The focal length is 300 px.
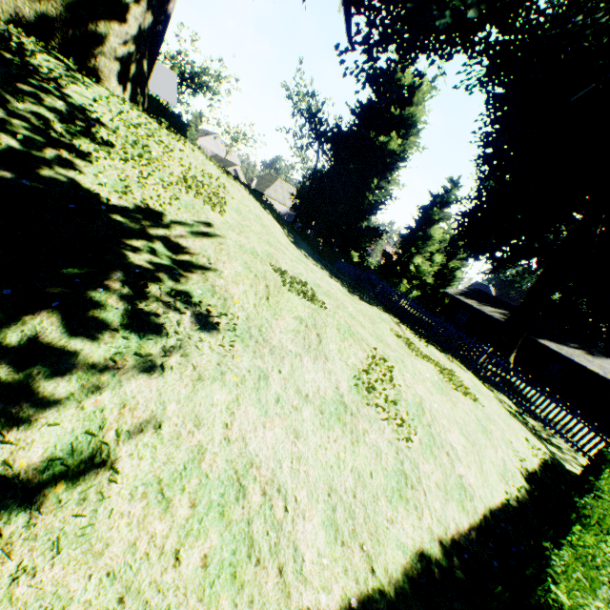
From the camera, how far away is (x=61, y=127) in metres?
6.32

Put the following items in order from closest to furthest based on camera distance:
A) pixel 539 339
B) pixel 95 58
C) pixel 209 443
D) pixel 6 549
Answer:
pixel 6 549 → pixel 209 443 → pixel 95 58 → pixel 539 339

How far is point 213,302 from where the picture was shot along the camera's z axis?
4926mm

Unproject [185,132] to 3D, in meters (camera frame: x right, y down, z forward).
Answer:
(-6.37, -9.17, 16.25)

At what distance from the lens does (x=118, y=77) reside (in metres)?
9.30

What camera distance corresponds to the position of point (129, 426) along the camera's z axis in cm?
317

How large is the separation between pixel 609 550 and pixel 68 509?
582 centimetres

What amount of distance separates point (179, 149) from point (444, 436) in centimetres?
1074

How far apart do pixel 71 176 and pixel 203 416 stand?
16.9 feet

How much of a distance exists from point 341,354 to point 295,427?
1961 millimetres

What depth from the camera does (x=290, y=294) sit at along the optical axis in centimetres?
627

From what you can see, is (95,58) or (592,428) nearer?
(95,58)

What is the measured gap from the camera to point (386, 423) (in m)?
5.32

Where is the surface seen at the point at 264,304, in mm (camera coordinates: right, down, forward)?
(-768, -9, 5785)

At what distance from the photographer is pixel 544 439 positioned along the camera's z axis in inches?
511

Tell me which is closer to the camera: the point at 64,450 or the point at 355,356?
the point at 64,450

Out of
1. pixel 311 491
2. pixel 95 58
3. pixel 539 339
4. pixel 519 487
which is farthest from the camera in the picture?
pixel 539 339

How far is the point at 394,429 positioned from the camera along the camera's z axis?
5.17m

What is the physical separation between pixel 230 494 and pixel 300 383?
1.88 meters

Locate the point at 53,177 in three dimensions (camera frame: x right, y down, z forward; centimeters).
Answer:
(-434, -220, 527)

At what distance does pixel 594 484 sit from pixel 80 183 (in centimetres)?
1173

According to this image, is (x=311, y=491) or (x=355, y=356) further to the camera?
(x=355, y=356)

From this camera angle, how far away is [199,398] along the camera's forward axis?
3.70 meters
